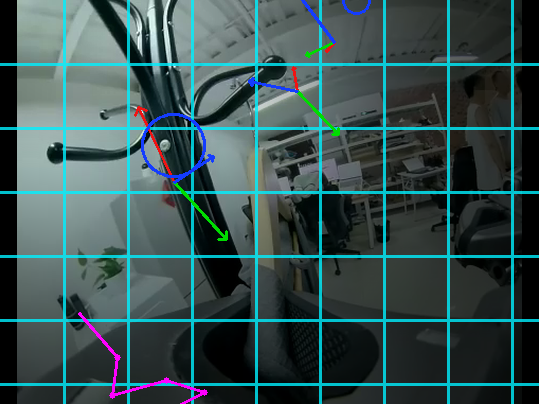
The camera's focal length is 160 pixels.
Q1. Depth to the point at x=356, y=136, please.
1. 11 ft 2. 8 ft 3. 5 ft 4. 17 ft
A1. 2

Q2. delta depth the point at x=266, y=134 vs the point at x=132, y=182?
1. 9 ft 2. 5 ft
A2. 1

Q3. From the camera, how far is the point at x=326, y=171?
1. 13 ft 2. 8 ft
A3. 2

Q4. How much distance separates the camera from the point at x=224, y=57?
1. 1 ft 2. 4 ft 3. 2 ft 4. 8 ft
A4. 2

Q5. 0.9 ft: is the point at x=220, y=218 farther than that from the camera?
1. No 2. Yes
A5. 1

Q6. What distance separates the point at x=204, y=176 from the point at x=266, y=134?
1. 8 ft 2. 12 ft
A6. 2

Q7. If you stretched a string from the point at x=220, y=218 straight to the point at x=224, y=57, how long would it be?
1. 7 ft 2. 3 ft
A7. 1

